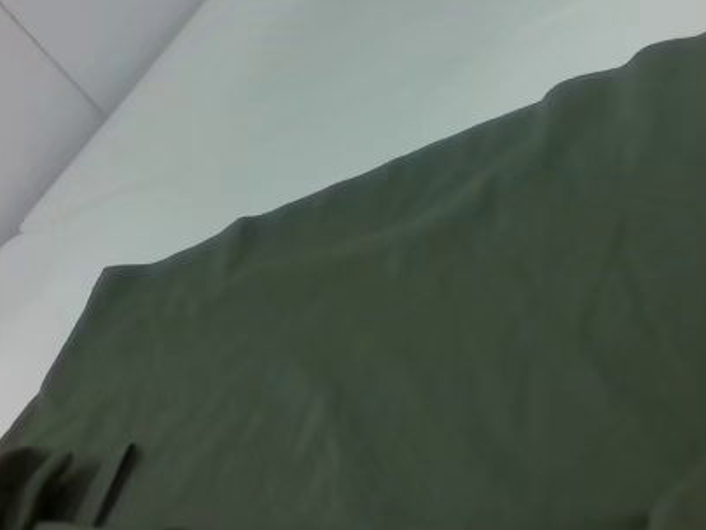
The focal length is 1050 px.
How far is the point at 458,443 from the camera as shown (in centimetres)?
35.6

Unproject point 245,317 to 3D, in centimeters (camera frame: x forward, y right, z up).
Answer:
(53.7, -5.4, -2.7)

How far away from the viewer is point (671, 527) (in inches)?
10.72

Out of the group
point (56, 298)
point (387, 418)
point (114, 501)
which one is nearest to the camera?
point (387, 418)

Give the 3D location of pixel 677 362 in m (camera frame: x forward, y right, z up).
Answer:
(0.313, 0.096, -0.029)

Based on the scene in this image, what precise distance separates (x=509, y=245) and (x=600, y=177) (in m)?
0.04

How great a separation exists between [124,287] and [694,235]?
0.42m

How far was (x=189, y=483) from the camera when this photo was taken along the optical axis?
0.45 meters

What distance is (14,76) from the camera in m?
1.10

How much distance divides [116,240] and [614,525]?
0.58m

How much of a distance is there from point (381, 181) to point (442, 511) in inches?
10.01

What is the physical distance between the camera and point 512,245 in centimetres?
42.8

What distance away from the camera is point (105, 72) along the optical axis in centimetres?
116.9

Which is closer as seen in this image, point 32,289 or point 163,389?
point 163,389

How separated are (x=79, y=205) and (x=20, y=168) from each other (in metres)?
0.17

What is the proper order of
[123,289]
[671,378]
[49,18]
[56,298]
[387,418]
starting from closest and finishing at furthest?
[671,378] → [387,418] → [123,289] → [56,298] → [49,18]

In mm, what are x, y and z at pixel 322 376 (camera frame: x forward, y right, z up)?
(446, -13, -47)

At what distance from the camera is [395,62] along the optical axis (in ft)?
2.28

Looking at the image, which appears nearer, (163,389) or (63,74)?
(163,389)

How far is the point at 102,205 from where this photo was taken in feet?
2.96

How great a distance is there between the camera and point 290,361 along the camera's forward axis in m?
0.47

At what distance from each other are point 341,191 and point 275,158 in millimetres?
138

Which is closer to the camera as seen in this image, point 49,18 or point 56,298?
point 56,298
